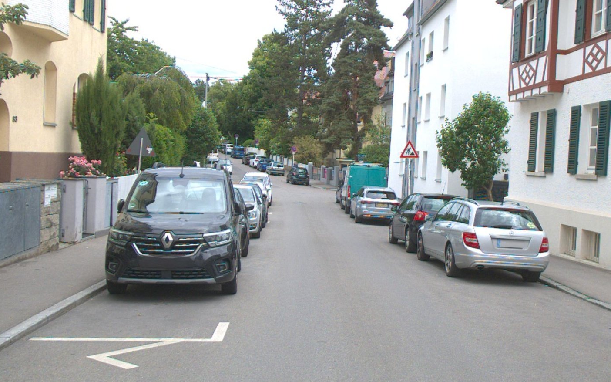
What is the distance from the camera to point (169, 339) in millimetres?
7205

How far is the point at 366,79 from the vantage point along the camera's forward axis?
208 feet

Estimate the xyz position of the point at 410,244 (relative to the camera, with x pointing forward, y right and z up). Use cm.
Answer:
(1774, 266, -129)

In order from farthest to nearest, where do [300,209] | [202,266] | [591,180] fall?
[300,209], [591,180], [202,266]

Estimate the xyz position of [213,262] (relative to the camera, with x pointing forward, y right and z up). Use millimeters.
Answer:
(9286, -1200, -892)

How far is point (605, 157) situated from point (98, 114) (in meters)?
13.5

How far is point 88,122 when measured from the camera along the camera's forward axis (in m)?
20.1

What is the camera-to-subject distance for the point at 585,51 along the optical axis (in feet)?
54.4

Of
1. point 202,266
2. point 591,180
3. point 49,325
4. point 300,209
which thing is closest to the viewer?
point 49,325

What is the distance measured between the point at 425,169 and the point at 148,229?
2676cm

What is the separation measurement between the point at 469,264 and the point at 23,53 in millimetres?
11506

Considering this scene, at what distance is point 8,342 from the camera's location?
680 centimetres

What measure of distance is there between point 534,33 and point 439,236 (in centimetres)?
781

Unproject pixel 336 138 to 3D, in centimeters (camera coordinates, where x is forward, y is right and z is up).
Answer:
(6334, 278, 450)

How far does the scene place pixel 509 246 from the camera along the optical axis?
12.4 m

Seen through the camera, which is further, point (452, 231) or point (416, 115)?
point (416, 115)

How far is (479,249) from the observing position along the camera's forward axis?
12.4 m

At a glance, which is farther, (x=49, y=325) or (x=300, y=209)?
(x=300, y=209)

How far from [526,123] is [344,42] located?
144 ft

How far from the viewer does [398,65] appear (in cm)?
4403

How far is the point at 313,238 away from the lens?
20495mm

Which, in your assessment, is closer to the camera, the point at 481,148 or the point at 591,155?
the point at 591,155

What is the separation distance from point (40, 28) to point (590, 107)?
13.1 metres
